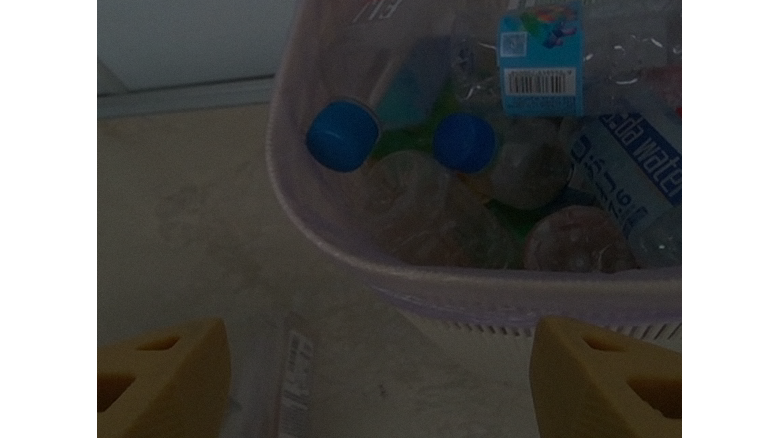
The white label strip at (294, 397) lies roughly 0.380 m from the fingertips.
